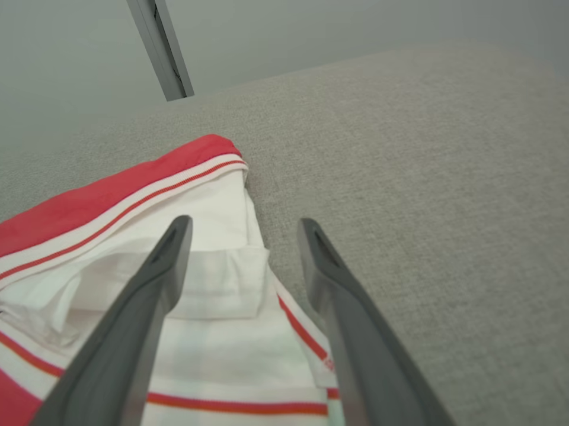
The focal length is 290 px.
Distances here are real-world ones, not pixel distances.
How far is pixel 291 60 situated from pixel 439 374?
0.614 m

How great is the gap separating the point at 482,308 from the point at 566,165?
0.387 ft

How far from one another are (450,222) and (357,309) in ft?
0.355

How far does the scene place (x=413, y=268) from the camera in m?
0.141

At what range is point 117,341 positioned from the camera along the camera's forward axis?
60 mm

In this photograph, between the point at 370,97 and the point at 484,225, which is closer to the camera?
the point at 484,225

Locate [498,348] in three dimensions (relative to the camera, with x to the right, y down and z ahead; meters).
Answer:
(0.080, 0.051, 0.117)

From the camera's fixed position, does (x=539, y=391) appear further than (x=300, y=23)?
No

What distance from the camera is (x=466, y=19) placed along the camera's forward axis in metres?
0.591

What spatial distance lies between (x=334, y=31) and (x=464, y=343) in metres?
0.610

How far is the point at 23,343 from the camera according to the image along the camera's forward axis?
0.375ft

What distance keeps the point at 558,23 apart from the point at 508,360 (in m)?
0.809

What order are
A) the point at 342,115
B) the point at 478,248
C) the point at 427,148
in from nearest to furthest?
1. the point at 478,248
2. the point at 427,148
3. the point at 342,115

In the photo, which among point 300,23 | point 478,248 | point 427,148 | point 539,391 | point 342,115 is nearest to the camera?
point 539,391

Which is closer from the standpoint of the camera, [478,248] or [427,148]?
[478,248]

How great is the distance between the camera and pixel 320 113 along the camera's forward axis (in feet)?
0.810

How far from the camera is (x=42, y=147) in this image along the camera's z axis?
27.8 centimetres

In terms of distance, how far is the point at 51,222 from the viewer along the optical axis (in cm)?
16.0

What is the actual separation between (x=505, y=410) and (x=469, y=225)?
8.1cm

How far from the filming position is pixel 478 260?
14.2 cm

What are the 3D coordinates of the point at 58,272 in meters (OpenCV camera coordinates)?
(-0.103, 0.027, 0.120)

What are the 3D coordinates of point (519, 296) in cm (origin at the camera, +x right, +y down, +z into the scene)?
(9.7, 3.5, 13.0)

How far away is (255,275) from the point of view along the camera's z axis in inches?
4.91
